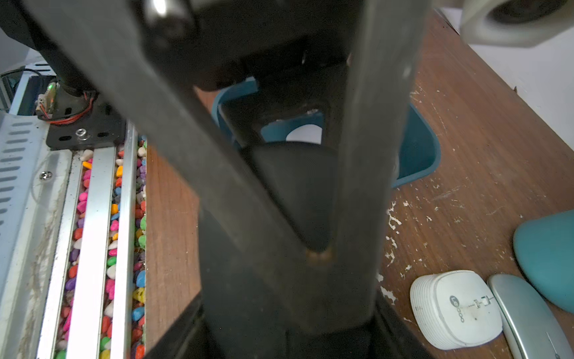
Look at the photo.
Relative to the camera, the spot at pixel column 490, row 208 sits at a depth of thirty-two centimetres.
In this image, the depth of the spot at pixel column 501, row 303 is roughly twenty-four centimetres.
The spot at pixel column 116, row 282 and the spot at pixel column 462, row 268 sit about thirty-seven centimetres from each other.
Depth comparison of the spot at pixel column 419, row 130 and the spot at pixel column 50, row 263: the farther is the spot at pixel column 419, row 130.
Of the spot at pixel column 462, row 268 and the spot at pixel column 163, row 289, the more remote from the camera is the spot at pixel column 462, row 268.
